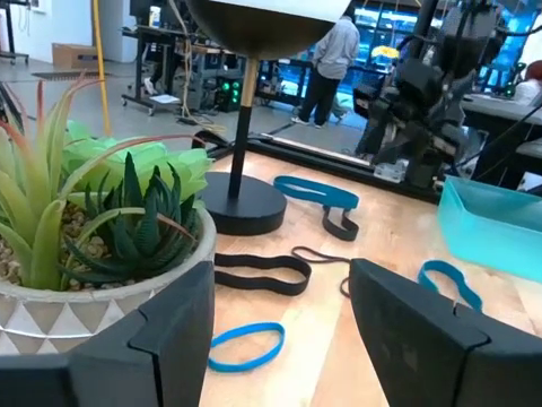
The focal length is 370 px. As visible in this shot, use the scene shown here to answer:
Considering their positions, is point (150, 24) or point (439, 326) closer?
point (439, 326)

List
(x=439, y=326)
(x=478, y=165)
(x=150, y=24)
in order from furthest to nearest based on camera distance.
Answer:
(x=150, y=24) > (x=478, y=165) > (x=439, y=326)

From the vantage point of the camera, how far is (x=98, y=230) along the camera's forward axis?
17.6cm

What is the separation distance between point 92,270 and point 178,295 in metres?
0.113

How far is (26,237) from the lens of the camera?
6.40 inches

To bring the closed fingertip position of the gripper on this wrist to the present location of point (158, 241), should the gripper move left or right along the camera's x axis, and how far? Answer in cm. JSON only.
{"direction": "left", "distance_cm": 5.8}

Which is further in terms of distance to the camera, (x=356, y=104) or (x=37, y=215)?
(x=356, y=104)

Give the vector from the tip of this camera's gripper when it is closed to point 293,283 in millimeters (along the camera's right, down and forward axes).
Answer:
(19, 58, 253)

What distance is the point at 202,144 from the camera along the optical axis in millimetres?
704

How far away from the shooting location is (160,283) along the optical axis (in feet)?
0.527

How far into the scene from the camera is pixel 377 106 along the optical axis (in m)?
0.537

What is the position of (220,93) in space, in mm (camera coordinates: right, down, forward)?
(-663, -1433, 4748)

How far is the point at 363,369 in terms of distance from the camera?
0.296m

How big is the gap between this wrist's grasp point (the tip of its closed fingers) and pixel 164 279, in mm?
75

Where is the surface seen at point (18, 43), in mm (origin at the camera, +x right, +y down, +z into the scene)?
(-3078, -1950, 4235)

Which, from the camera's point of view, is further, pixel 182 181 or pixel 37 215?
pixel 182 181

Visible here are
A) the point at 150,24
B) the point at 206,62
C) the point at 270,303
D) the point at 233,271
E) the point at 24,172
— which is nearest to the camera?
the point at 24,172

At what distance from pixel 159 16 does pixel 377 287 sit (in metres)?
4.627

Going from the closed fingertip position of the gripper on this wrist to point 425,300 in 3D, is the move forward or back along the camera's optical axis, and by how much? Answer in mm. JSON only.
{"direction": "back", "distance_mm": 31}

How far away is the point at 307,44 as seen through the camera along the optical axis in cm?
40.0

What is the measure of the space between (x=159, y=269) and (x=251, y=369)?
136 mm

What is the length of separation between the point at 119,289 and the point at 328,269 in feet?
0.984

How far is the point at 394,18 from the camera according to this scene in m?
4.076

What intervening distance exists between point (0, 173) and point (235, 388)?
0.200 meters

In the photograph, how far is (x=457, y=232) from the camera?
50.2 centimetres

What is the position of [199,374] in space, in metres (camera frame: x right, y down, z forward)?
(-0.017, 0.040, 0.084)

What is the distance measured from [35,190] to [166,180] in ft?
0.196
